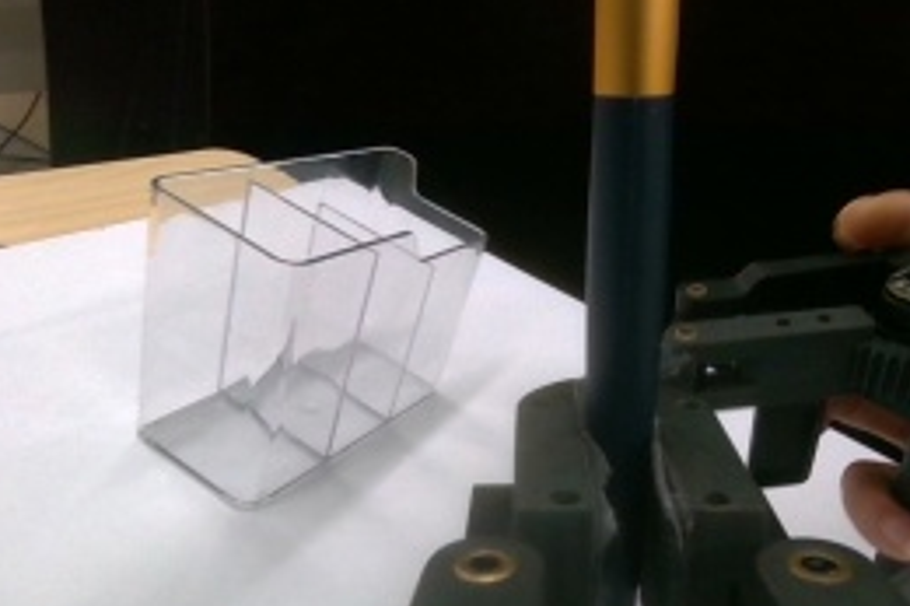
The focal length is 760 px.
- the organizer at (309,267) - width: 4.9 inches
